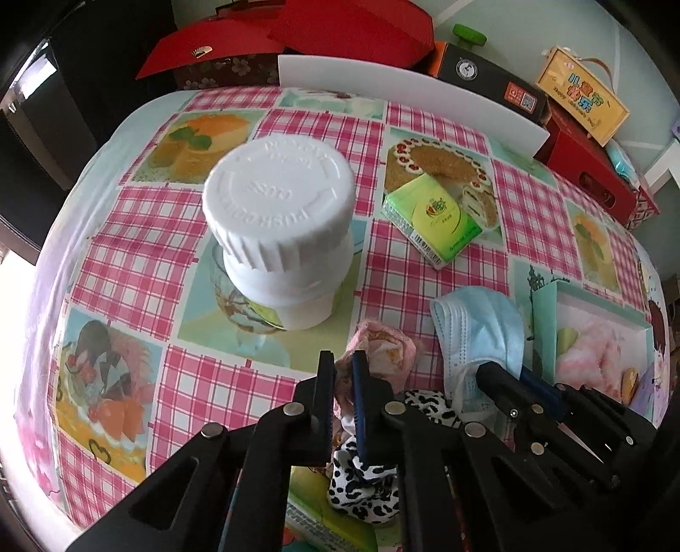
In camera coordinates, the pink cloth at pixel (389,350) has a depth of 13.3 cm.
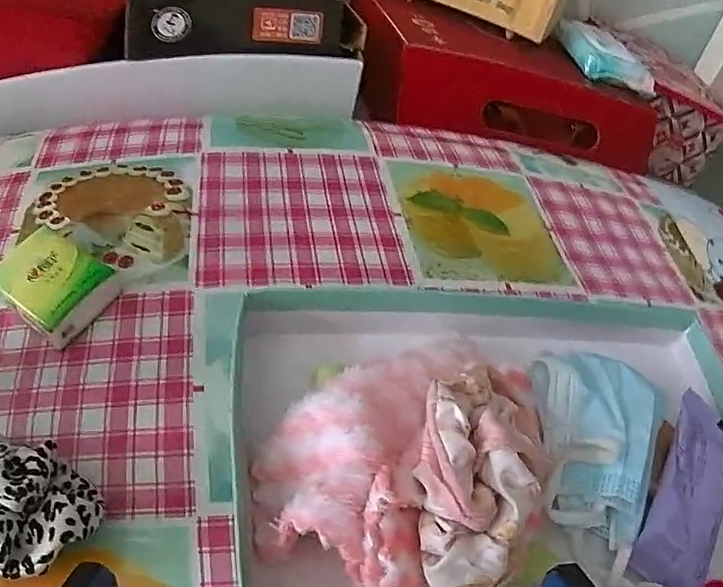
In camera coordinates, the tray at pixel (260,518) has a depth of 18.5 cm.
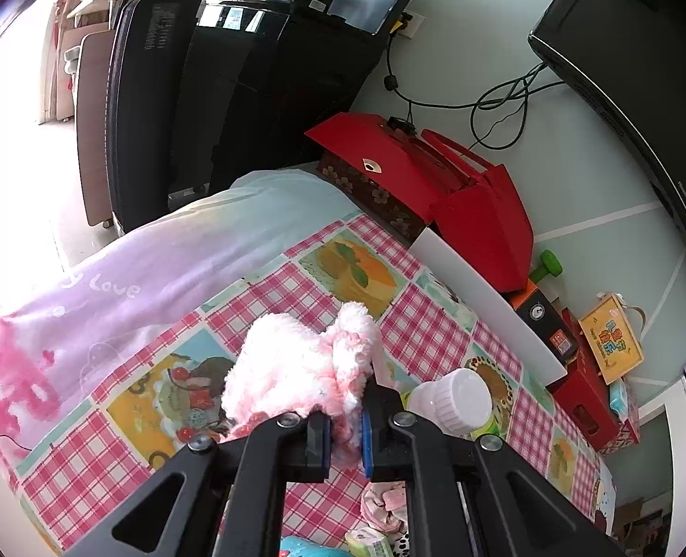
In camera coordinates, the checked tablecloth at pixel (333,290) has a depth of 31.4 cm.
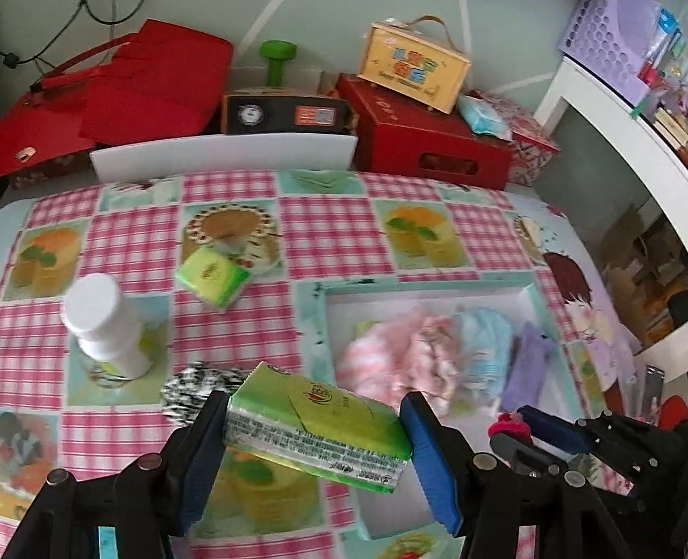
In camera coordinates, the white bottle at pixel (105,325) has a depth of 17.5 cm.
